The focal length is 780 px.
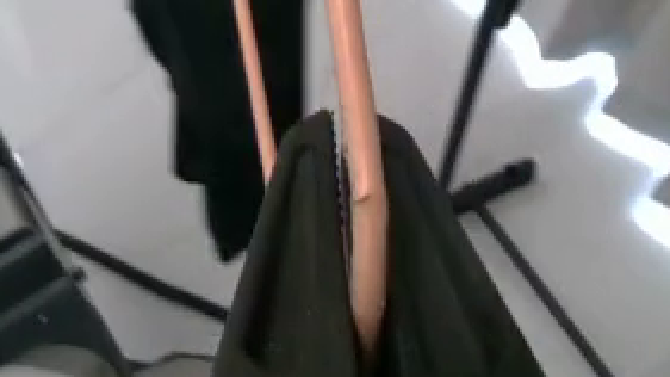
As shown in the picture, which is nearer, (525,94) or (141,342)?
(141,342)

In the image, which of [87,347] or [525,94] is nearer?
[87,347]

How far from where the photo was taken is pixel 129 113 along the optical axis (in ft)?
4.52

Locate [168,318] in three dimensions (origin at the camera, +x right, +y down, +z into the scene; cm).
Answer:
(-25.9, 20.0, 119.6)

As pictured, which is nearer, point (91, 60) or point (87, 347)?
point (87, 347)

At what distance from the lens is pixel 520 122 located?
4.693ft

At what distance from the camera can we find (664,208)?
134.5 centimetres

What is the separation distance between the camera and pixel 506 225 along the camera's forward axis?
4.353 feet

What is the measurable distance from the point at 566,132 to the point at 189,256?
70.4 cm

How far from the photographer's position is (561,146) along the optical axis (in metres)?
1.41

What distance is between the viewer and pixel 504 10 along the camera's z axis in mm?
930

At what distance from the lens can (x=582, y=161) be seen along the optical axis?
1390 millimetres

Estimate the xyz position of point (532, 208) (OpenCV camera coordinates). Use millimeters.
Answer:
(332, 32, 1343)

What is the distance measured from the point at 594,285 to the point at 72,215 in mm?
862

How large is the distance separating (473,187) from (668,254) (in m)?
0.33

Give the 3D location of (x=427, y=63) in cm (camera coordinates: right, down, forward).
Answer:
(17.2, -23.7, 146.4)

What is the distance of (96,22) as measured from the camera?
4.842 feet

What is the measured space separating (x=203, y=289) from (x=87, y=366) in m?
0.81

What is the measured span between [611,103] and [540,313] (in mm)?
442

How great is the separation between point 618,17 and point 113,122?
0.91m

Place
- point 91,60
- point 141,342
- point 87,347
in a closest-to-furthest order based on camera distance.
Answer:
point 87,347
point 141,342
point 91,60

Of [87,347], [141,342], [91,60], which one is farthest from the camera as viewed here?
[91,60]

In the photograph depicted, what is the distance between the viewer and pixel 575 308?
125.6 cm
